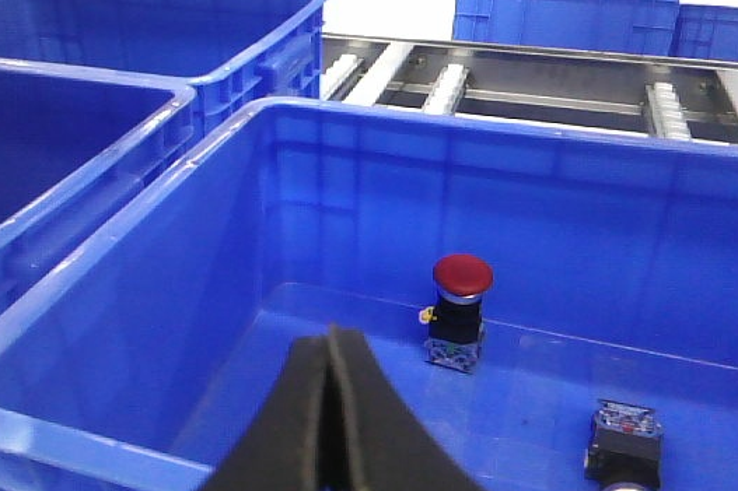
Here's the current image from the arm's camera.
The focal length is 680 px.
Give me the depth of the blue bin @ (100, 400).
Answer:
32.3 cm
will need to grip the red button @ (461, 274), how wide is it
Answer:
3.6 cm
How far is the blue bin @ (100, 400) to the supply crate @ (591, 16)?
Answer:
96.2 cm
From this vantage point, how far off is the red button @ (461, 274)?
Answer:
42.8 cm
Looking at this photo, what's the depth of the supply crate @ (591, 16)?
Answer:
104.9 cm
